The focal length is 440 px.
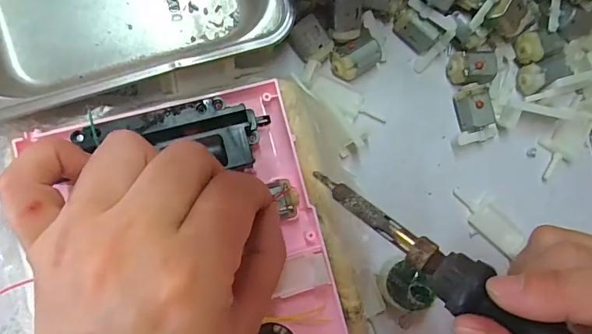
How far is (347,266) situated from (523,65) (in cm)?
17.4

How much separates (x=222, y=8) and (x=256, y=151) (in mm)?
92

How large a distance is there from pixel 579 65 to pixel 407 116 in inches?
4.55

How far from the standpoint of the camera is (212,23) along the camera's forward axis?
26.0cm

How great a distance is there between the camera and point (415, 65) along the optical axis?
0.924 ft

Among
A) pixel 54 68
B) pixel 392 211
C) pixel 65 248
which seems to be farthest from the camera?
pixel 392 211

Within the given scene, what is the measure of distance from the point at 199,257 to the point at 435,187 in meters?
0.184

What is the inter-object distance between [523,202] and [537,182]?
0.058 feet

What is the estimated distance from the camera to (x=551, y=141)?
0.950 ft

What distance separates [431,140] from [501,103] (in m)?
0.053

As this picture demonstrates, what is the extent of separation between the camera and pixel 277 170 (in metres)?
0.235

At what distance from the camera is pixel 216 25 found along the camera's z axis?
10.24 inches

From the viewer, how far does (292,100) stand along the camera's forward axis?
232 mm

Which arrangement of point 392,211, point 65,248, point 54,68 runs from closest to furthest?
point 65,248
point 54,68
point 392,211

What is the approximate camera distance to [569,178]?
292 millimetres

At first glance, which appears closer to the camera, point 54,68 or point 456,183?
point 54,68

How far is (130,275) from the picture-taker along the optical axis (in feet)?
0.445

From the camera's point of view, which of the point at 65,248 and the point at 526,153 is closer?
the point at 65,248

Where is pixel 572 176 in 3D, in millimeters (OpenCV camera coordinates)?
(183, 6, 293)

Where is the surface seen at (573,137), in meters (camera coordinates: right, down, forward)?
(0.182, -0.019, 0.290)

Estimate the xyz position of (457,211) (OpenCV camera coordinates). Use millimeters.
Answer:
(103, 28, 281)

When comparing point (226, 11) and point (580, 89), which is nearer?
point (226, 11)

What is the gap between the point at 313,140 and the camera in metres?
0.233
